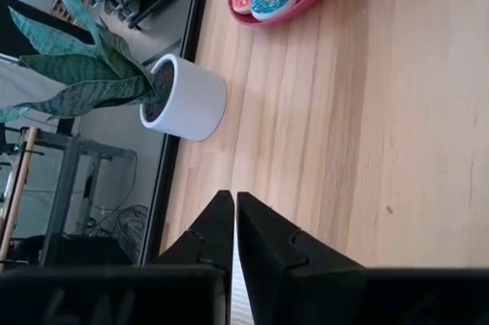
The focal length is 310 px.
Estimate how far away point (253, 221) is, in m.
0.081
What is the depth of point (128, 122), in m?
2.994
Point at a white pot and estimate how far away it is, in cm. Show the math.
Position in the image: (187, 120)
Endpoints: (173, 135), (196, 66)
Span in pixels = √((196 - 173)² + (135 - 66)²) = 73 px
True span ≈ 8.8 cm
Depth = focal length · true span / span in pixels = 310 · 8.8 / 73 = 37.4 cm
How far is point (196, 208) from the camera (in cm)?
39.1
